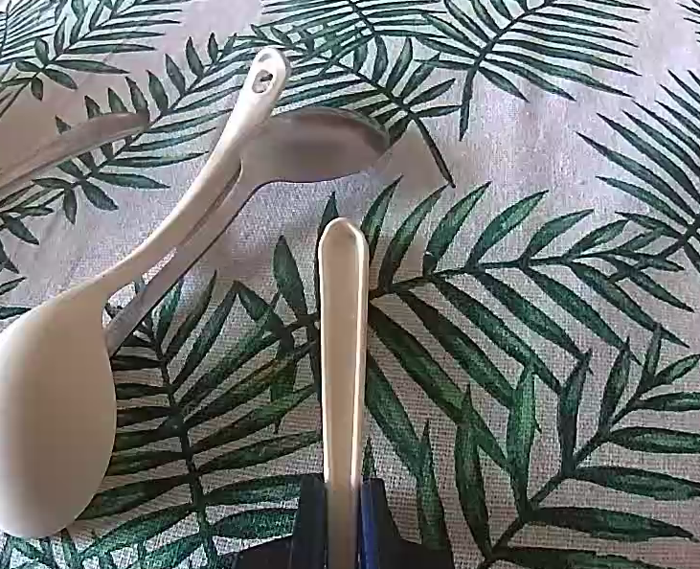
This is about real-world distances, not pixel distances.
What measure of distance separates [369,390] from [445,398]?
1.9 centimetres

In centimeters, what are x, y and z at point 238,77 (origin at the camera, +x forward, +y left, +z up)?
(22.3, 4.4, 8.3)

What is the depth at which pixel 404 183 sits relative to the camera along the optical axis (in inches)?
7.10

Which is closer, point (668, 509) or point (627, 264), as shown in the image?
point (668, 509)

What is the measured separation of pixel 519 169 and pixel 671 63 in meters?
0.107

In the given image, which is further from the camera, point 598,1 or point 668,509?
point 598,1

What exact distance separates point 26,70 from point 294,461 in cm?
24.9

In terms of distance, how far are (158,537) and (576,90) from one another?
202 millimetres

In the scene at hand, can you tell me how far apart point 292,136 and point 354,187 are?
0.030 meters

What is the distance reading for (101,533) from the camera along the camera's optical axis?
126 mm

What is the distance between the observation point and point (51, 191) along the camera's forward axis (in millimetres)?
198

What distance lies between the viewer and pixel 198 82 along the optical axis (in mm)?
224

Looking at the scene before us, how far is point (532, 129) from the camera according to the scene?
0.192 meters

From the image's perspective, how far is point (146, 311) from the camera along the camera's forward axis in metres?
0.162

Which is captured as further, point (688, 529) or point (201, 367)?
point (201, 367)

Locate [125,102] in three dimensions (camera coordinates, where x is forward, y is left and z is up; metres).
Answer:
(0.223, 0.091, 0.077)

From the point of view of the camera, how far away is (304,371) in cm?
14.7

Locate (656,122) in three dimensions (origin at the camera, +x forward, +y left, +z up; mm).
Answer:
(192, -112, 63)

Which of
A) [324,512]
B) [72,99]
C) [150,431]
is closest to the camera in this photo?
[324,512]

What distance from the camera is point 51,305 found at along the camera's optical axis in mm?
139

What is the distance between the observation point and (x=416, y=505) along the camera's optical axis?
0.411 feet

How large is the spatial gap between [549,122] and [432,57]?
0.181 feet

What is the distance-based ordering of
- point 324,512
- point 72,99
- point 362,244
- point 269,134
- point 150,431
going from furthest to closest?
point 72,99 → point 269,134 → point 362,244 → point 150,431 → point 324,512
